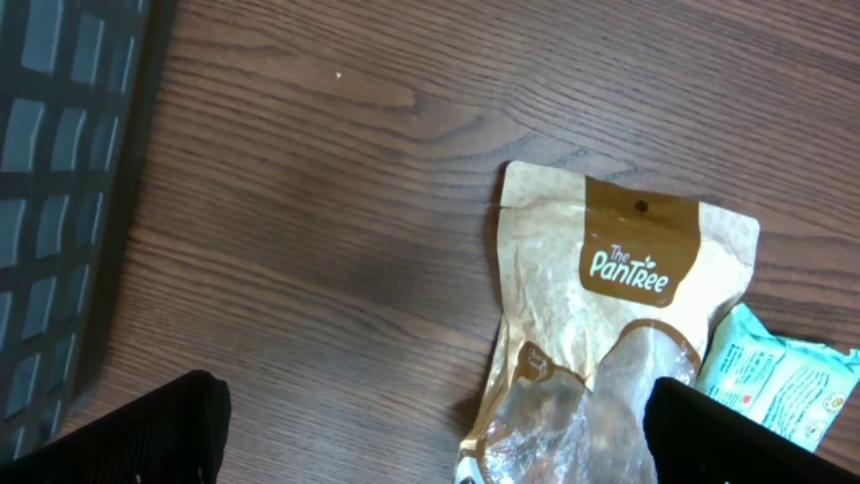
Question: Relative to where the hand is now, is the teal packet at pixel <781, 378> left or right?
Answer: right

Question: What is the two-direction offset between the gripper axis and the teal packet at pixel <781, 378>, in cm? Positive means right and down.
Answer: (19.4, 10.0)

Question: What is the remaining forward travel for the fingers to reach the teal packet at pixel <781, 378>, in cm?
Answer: 11.2

